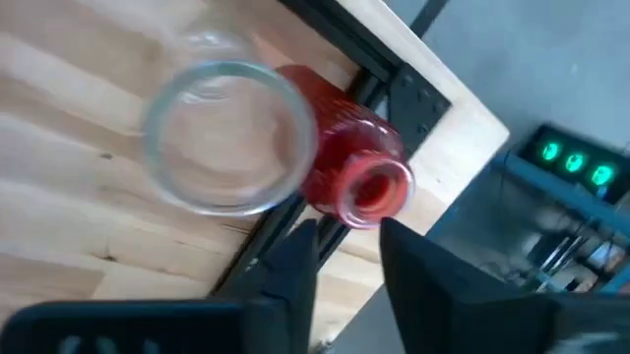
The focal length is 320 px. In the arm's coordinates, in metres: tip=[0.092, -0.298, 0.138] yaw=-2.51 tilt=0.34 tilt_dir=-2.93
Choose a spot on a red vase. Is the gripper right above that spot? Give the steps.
Red vase: pixel (366, 187)
Spot straight below the gripper: (329, 197)
Offset right in the picture ≈ 0.018 m
Offset up in the picture ≈ -0.001 m
Picture right, in the arm's axes = (cos(yaw), sin(yaw)) = (cos(-2.51), sin(-2.51)) = (-0.807, -0.590)
Picture up, in the arm's axes = (-sin(yaw), cos(yaw)) = (0.590, -0.807)
Move = offset right × picture right + offset up × picture up = 0.018 × (-0.807, -0.590) + (-0.001) × (0.590, -0.807) = (-0.015, -0.010) m
New position = tip + move = (0.092, -0.298) + (-0.015, -0.010) = (0.077, -0.308) m
Distance to move = √((-0.015)² + (-0.010)²) = 0.018 m
Lined up (within 0.02 m)? 0.018 < 0.02, so yes
